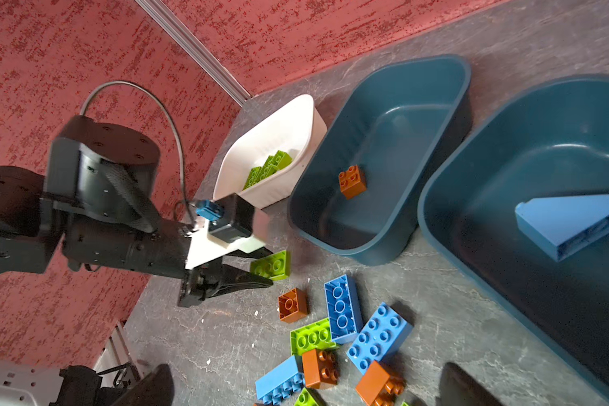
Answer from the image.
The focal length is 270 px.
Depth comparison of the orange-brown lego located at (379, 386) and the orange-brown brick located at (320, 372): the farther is the orange-brown brick.
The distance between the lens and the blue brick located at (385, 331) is ten inches.
